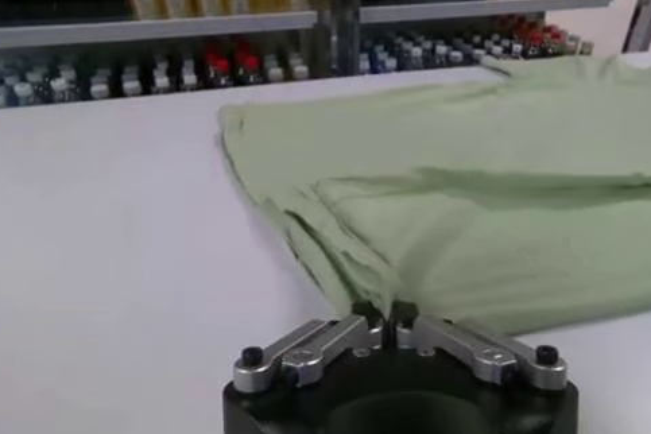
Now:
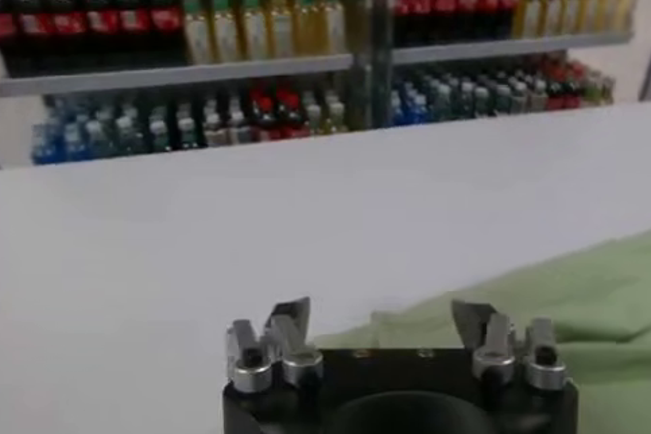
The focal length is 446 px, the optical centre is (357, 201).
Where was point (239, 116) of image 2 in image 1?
[192, 79]
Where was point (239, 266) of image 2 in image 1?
[143, 239]
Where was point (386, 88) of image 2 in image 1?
[354, 50]
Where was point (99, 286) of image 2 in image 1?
out of view
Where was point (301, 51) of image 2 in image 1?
[259, 7]
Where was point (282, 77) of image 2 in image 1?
[241, 38]
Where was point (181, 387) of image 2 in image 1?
[28, 411]
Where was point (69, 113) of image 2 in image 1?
out of view
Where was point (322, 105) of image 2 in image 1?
[285, 68]
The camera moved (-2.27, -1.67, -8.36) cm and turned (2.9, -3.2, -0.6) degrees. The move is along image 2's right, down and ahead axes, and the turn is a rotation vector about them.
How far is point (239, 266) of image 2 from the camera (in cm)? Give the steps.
In image 1: (143, 239)
Lens distortion: small
Corrected for the turn = (143, 239) rotated by (-2.9, 3.2, 0.6) degrees = (171, 259)
Disparity in x = 171 - 239 = -68 px
Pixels from centre = 171 - 357 = -186 px
Depth = (focal length * move right - pixels from centre * move ahead) / disparity = (446 * (-2.27) - (-186) * (-8.36)) / (-68) = (-1012.42 - 1554.96) / (-68) = -2567.38 / (-68) = 37.8 cm
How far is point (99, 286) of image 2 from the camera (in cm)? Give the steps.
In image 1: out of view, so can't triangulate
Depth by eye ~ 35.5 cm
